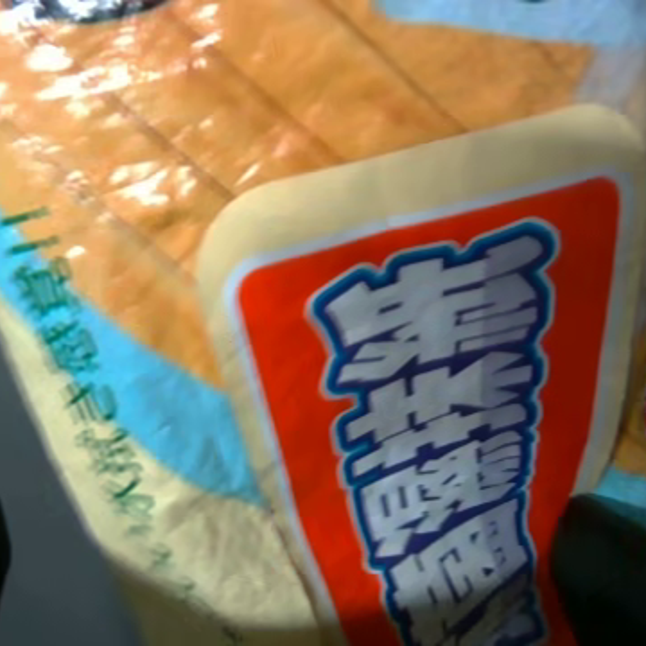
L/R offset to the snack packet at (451,359) from the tips? Answer: 22 mm right to line up with the snack packet at (451,359).
Where does the snack packet at (451,359) lie vertically with respect to the gripper's line of approach, according to the wrist camera? Answer: About 38 mm up.
